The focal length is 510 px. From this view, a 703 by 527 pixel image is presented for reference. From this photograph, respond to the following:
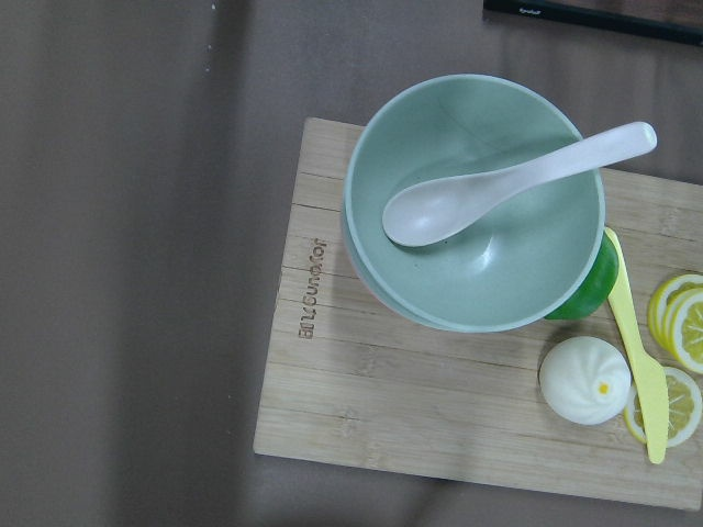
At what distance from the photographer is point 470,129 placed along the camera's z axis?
0.984 ft

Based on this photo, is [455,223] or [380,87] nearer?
[455,223]

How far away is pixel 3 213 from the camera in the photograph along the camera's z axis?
0.36 m

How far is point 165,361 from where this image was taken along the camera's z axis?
1.180ft

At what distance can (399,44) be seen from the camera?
378mm

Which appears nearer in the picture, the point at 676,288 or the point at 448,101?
the point at 448,101

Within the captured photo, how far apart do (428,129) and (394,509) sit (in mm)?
266

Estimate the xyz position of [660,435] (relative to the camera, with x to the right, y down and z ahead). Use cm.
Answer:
(22.5, 12.7, 36.8)

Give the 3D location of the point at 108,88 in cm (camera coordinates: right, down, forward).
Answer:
(-17.6, -12.5, 36.5)

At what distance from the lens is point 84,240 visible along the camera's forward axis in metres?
0.36

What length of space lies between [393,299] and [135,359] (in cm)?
20.8

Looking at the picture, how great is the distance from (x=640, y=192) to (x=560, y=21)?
5.64 inches

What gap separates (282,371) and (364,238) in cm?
12.8

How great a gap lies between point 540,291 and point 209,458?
0.25 meters

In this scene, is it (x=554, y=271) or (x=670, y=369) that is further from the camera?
(x=670, y=369)

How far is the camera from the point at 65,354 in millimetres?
356

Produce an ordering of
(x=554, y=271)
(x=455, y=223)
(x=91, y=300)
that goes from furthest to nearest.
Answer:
(x=91, y=300) > (x=455, y=223) > (x=554, y=271)

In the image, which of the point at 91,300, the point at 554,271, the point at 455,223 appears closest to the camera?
the point at 554,271

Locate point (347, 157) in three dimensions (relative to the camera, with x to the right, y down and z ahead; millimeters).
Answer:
(-3, -75, 367)

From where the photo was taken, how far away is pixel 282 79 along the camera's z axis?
37.2cm

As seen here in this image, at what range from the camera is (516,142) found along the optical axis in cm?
29.8

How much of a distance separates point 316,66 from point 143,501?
33.6 cm

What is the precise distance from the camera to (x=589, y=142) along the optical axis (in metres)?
0.26
